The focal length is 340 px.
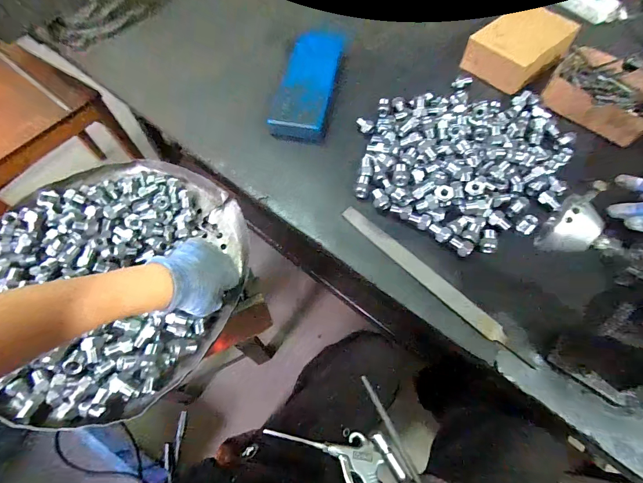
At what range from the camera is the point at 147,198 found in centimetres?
52.7

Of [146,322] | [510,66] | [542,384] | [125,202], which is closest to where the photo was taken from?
[542,384]

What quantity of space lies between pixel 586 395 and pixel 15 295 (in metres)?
0.560

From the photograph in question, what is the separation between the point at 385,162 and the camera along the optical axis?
49.4 centimetres

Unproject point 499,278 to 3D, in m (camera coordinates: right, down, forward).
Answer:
(0.229, 0.048, 0.431)

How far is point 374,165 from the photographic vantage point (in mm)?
513

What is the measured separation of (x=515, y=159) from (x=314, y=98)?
327 millimetres

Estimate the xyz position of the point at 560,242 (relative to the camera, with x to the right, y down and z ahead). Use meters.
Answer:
(0.200, 0.001, 0.281)

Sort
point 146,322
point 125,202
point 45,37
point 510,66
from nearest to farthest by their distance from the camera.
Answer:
1. point 146,322
2. point 125,202
3. point 510,66
4. point 45,37

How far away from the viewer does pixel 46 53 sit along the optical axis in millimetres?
690

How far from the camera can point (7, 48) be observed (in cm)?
65.0

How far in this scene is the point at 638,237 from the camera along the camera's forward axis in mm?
487

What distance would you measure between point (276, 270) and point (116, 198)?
1.785 feet

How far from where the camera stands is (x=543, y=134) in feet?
1.814

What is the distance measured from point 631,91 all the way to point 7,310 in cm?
86.7

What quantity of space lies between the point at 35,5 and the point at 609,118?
1039mm

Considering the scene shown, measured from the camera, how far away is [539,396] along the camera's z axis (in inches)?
15.20

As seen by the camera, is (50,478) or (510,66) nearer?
(50,478)

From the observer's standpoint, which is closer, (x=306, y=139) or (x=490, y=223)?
(x=490, y=223)

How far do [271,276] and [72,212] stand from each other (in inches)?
23.02

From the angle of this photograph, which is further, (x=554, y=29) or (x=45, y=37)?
(x=45, y=37)

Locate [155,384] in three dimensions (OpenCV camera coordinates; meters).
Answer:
(-0.206, 0.178, 0.418)

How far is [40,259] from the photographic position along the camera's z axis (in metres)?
0.486
